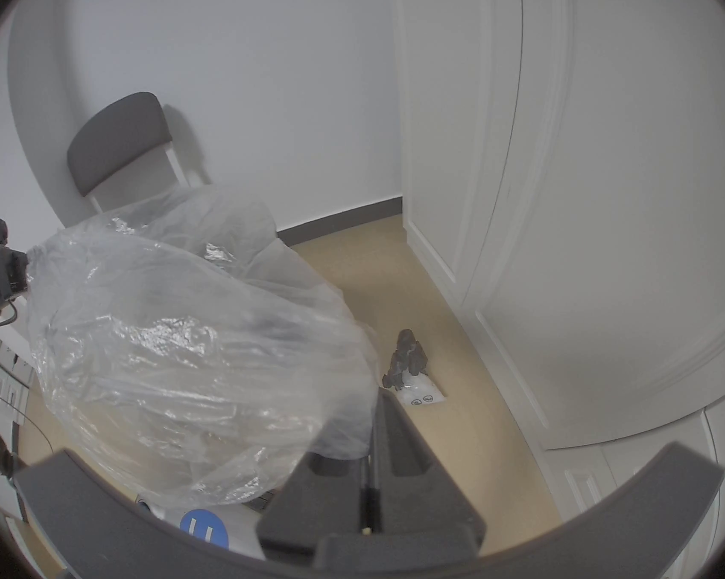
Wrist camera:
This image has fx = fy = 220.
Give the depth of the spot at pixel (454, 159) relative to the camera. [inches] Its depth is about 14.6 inches.
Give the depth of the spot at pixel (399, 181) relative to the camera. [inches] Its depth is about 35.0 inches.
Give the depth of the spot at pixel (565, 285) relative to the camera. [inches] Its depth is about 9.2 inches.
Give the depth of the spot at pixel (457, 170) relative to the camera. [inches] Its depth is about 14.8 inches.
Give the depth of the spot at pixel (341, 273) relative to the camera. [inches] Its depth is about 32.5 inches.
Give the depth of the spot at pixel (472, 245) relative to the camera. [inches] Its depth is about 16.8 inches.
